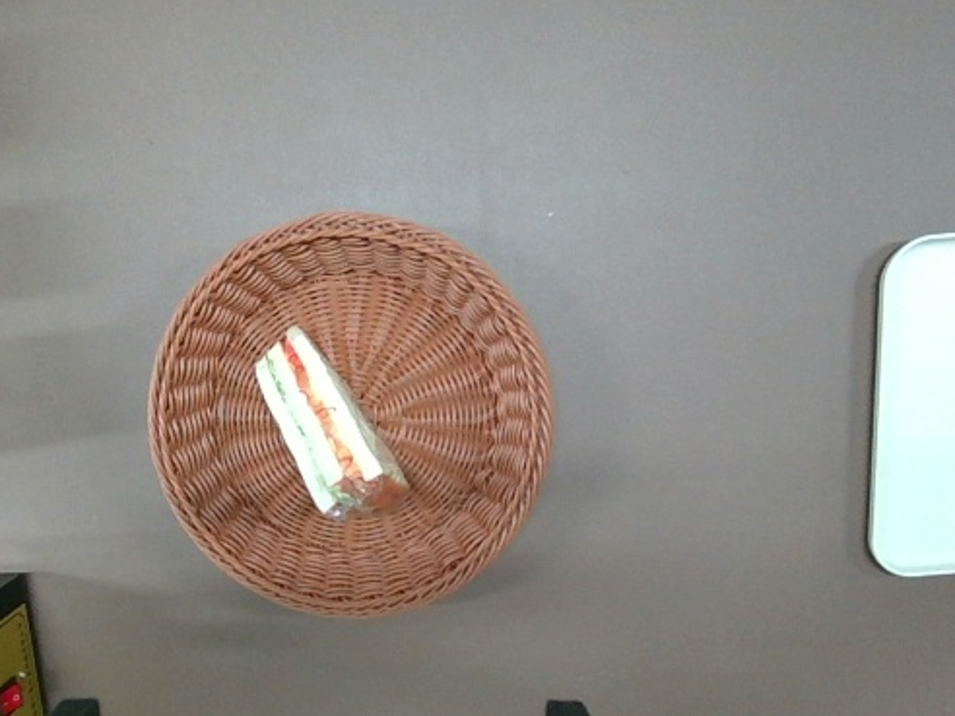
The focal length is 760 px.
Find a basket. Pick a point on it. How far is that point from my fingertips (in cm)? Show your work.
Where the fingertips would meet: at (329, 713), depth ~ 16.3 cm
Basket: at (478, 346), depth ~ 56.8 cm
Forward = object depth - fingertip depth = 56.8 - 16.3 = 40.5 cm
Right of the fingertips ~ 8.2 cm
Down from the fingertips ~ -14.7 cm
Straight-line distance = sqrt(forward**2 + right**2 + down**2) = sqrt(40.5**2 + 8.2**2 + (-14.7)**2) = 43.9 cm
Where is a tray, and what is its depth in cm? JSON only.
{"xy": [942, 402], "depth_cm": 57.8}
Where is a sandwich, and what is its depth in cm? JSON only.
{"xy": [327, 427], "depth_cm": 50.6}
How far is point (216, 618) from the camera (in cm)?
63.4
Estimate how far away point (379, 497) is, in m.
0.51
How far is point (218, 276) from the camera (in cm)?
52.8
